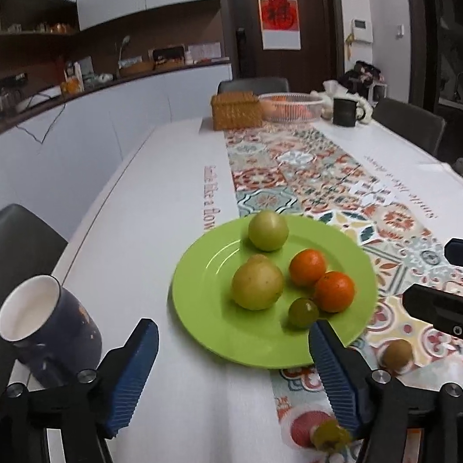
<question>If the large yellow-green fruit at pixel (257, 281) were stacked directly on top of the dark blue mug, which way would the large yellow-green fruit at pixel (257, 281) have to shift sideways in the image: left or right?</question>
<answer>Left</answer>
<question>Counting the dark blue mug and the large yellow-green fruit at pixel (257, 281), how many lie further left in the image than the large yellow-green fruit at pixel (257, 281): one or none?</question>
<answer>One</answer>
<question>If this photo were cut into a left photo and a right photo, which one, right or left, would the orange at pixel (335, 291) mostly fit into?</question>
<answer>Right</answer>
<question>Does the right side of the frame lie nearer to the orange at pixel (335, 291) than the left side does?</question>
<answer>Yes</answer>
